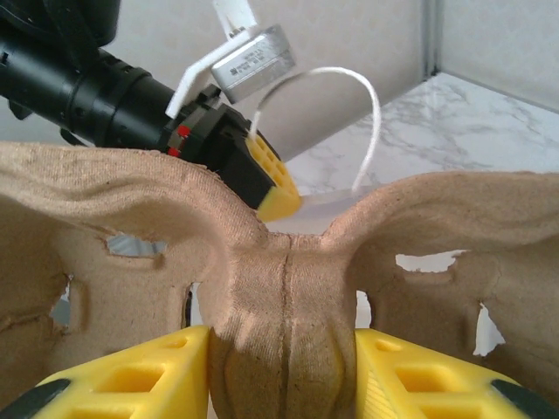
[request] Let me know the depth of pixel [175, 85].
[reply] Estimated at 61.8 centimeters.
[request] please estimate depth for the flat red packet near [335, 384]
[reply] I don't see the flat red packet anywhere in the frame.
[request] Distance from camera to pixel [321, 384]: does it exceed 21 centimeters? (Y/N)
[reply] N
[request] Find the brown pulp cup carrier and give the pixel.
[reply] [284, 297]
